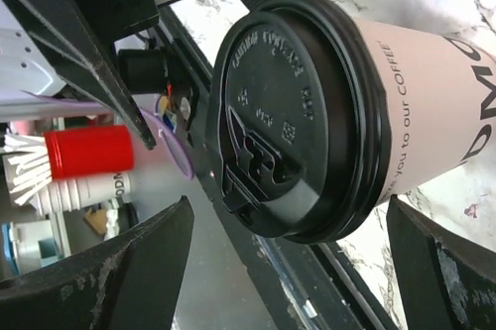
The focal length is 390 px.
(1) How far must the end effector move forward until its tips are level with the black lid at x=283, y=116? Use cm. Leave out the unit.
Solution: 1.0
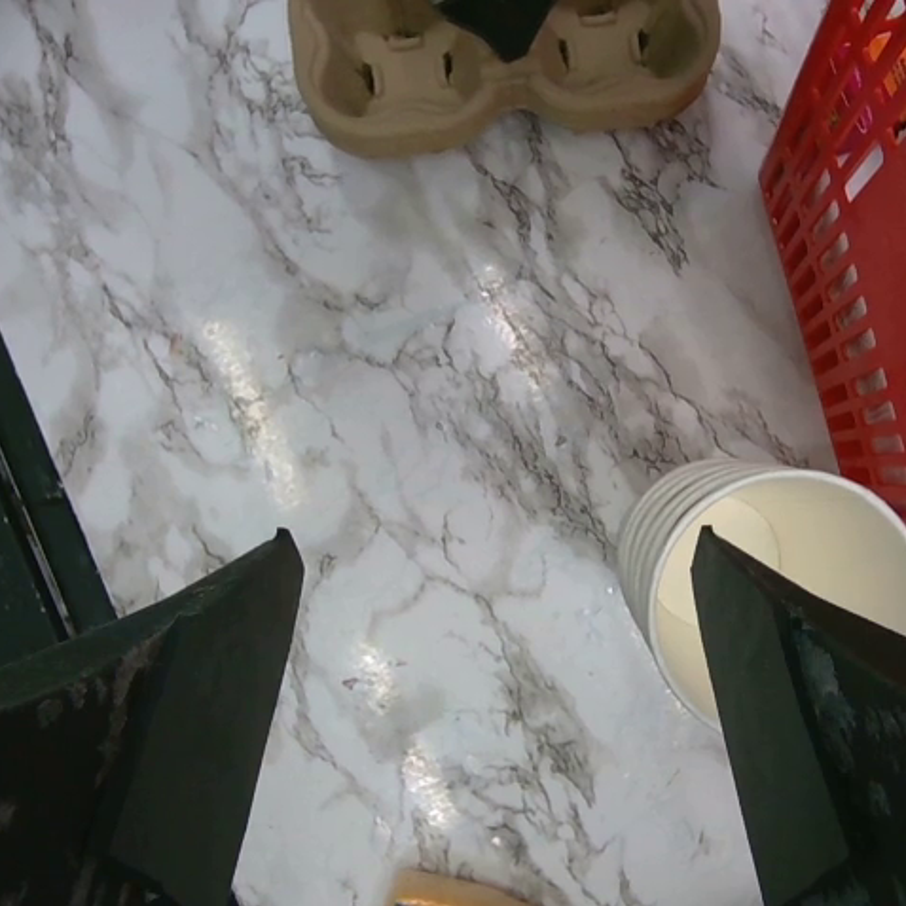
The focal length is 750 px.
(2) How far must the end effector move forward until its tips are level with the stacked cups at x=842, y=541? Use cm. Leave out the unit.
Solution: 6.9
